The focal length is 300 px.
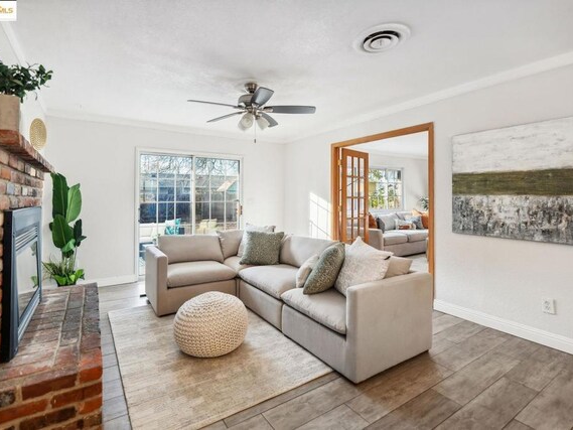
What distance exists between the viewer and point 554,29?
7.31ft

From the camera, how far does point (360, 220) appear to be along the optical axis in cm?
526

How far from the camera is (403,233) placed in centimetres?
680

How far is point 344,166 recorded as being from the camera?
5.01 metres

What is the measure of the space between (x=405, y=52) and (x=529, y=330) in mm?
2713

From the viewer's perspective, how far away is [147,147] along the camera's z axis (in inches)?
185

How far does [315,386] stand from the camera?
6.74ft

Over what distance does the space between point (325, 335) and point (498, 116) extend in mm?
2688

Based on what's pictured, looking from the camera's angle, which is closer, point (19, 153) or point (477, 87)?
point (19, 153)

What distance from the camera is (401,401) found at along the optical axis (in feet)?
6.26

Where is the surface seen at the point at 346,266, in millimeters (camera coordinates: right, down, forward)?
(506, 433, 2561)

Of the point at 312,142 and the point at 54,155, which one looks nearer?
the point at 54,155

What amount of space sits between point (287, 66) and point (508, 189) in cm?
238

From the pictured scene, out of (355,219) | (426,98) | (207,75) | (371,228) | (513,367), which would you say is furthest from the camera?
(371,228)

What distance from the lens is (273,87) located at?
3274 millimetres

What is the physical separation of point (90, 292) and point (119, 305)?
1.25 m

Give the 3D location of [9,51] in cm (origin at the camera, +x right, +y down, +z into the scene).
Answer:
(-208, -122, 219)

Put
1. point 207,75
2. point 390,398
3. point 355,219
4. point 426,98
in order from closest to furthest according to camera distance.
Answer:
point 390,398
point 207,75
point 426,98
point 355,219

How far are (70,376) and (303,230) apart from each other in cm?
456

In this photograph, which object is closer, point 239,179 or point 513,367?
point 513,367

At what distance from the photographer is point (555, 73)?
8.82 feet

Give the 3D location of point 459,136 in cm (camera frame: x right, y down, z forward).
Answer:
(185, -84, 329)

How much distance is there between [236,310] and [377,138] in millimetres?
3093
